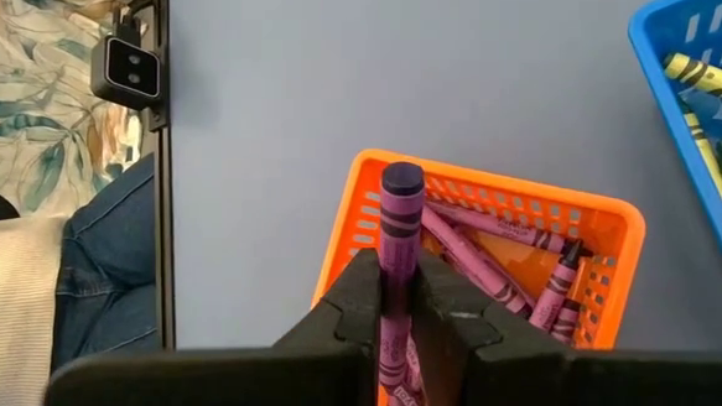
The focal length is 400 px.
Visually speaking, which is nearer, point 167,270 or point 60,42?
point 167,270

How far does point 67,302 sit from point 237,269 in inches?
15.24

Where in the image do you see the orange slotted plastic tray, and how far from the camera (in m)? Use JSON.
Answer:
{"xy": [484, 259], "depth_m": 0.195}

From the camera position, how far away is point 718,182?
0.153 meters

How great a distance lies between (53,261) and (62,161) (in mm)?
1359

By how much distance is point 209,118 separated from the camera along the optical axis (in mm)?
327

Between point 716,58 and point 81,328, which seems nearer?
point 716,58

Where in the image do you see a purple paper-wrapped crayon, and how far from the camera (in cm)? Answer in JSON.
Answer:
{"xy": [398, 245], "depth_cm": 8.7}

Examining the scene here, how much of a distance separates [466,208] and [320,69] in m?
0.146

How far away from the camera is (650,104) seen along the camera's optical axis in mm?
178

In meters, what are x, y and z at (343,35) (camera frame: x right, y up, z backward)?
(-0.012, 0.112, -0.269)

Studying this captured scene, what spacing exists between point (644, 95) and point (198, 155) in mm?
299

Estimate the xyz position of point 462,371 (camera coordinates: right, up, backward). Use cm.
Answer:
(1.7, -2.8, -6.7)

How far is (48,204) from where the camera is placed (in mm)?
1533

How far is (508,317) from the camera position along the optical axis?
2.62 inches

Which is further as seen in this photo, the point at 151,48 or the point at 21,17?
the point at 21,17

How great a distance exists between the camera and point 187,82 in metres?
0.349

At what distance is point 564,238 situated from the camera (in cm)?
17.8

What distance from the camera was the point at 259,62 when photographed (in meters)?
0.306
